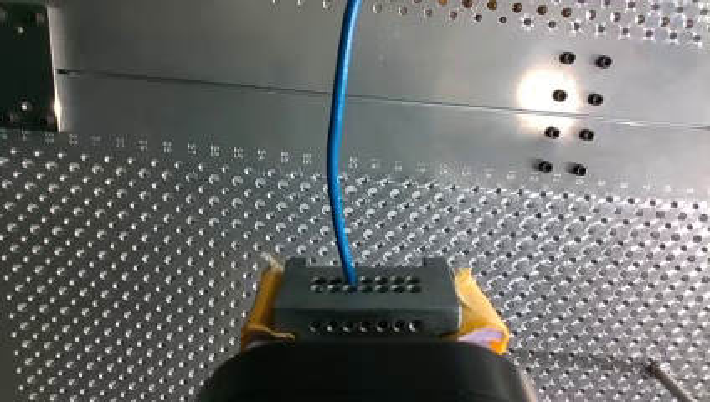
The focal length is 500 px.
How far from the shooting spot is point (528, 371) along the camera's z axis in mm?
509

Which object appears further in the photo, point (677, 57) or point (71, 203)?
point (71, 203)

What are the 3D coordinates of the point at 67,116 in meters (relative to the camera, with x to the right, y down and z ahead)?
(-0.243, -0.083, 0.426)

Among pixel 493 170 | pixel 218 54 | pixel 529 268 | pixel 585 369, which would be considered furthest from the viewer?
pixel 585 369

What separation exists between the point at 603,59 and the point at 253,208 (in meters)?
0.319

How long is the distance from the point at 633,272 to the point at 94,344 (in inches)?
20.42

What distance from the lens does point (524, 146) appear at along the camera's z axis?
1.433 feet

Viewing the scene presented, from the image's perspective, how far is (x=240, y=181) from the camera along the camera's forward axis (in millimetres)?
445

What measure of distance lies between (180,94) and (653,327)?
0.488 metres

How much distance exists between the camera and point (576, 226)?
1.507ft

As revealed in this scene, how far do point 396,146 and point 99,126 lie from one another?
0.252 meters

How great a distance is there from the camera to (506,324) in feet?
1.611

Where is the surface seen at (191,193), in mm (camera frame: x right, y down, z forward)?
(-147, -19, 447)

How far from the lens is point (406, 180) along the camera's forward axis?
1.460ft

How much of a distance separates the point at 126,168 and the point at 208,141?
77 millimetres

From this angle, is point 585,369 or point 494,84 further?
point 585,369

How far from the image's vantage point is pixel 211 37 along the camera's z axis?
408mm

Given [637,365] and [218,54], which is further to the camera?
[637,365]

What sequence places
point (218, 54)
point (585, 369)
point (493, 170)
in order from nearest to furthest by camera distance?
1. point (218, 54)
2. point (493, 170)
3. point (585, 369)

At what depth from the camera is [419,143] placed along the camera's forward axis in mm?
435

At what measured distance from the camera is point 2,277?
1.539ft

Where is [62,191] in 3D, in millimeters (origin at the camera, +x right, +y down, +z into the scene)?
(-259, -21, 446)

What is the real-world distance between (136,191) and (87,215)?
0.051 metres
